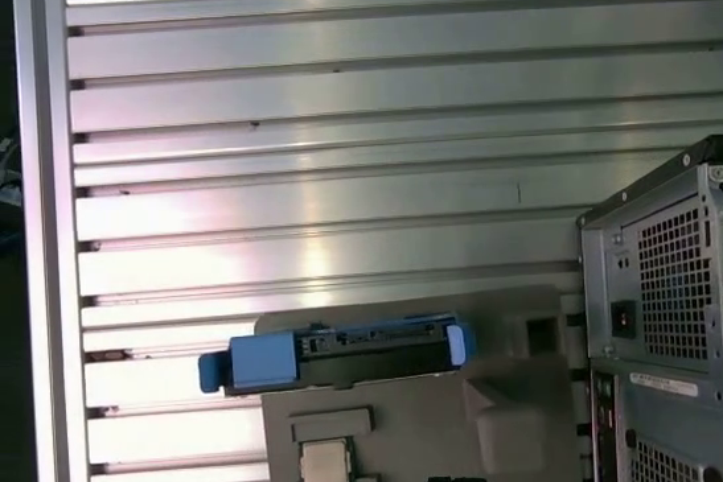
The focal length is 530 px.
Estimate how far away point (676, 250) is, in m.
0.27
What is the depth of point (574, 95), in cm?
38.9
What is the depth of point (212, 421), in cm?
37.4
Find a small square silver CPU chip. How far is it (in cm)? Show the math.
Location: (324, 460)
Edges: (300, 468), (350, 463)
Size in the image = √((350 - 300)² + (468 - 463)²) = 50 px
True size ≈ 3.4 cm
Distance = focal length × true size / size in the image = 530 × 3.4 / 50 = 36.0 cm
